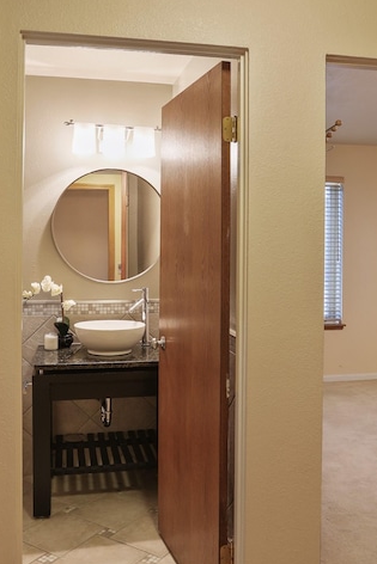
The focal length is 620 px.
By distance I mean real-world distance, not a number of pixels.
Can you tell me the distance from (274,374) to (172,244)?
933 mm

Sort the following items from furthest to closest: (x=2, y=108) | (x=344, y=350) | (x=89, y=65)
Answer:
1. (x=344, y=350)
2. (x=89, y=65)
3. (x=2, y=108)

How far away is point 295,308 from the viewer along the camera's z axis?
7.22 ft

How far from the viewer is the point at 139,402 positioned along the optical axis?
4116 millimetres

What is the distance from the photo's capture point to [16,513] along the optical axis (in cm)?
204

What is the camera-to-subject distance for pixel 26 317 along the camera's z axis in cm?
390

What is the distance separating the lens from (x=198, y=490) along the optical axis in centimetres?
255

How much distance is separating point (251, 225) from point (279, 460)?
83 centimetres

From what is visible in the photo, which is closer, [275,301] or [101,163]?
[275,301]

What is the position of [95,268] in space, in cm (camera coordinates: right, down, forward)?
(-61, -10, 400)

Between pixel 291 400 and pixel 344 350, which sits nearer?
pixel 291 400

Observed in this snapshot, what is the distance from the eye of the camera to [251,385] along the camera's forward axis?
2.19 meters

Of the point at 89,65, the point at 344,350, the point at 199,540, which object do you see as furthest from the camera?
the point at 344,350

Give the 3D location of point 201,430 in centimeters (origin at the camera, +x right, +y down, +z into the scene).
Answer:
(5, 58, 252)

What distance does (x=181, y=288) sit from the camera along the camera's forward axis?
2758mm

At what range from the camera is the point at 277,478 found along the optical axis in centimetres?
224

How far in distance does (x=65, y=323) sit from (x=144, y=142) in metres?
1.27

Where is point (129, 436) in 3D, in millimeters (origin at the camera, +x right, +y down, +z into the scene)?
(-374, 972, 4046)

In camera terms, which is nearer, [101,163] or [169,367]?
[169,367]

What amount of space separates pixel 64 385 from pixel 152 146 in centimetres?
165

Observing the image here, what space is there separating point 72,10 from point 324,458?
132 inches

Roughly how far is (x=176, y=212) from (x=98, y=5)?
3.56 ft

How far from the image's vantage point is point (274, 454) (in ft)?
7.31
